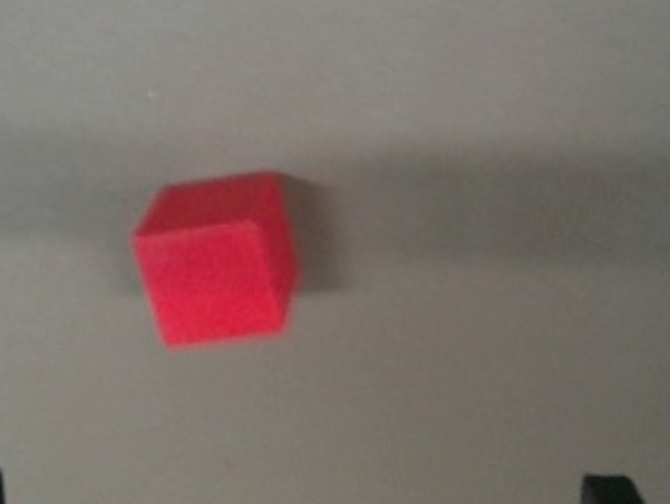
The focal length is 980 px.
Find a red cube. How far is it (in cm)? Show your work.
Position in the image: (215, 258)
Edges: (204, 183), (226, 337)
Size in pixels = √((226 - 204)² + (337 - 183)²) = 156 px
Actual size ≈ 4.4 cm
Distance = focal length · actual size / size in pixels = 980 · 4.4 / 156 = 27.6 cm
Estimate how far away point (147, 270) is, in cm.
25.4
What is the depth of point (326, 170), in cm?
27.7
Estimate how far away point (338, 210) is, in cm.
28.1
